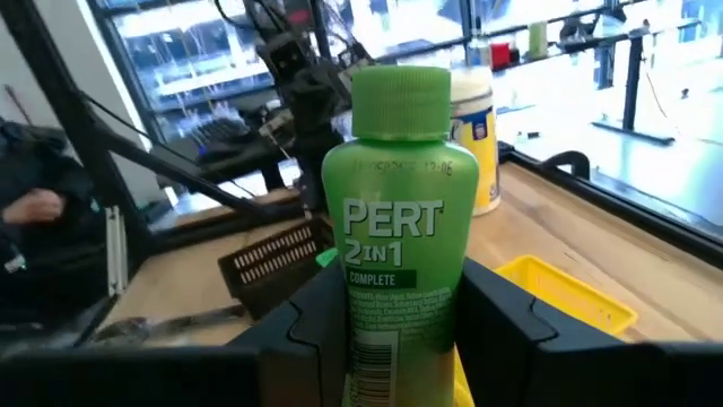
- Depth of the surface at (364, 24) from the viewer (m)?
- 3.239 m
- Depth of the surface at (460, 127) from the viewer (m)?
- 0.508 m
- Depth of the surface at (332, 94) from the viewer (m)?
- 0.435 m
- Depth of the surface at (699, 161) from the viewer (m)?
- 2.205 m
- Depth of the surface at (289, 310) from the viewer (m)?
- 0.070 m
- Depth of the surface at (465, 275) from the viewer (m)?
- 0.088 m
